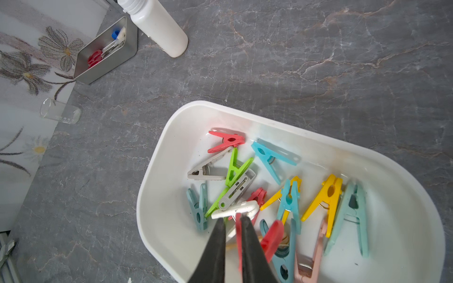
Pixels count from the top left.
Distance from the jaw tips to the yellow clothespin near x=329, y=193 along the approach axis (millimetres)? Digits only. 59
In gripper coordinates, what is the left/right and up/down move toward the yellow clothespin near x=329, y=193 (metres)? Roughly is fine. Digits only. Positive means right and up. (+0.10, -0.03)
